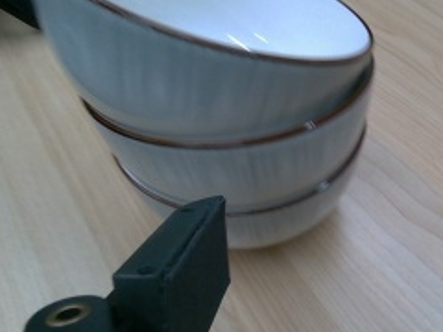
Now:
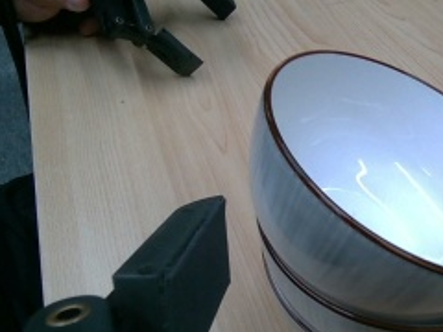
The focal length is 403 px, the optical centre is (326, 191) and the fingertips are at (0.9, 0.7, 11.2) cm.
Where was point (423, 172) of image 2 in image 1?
[257, 38]
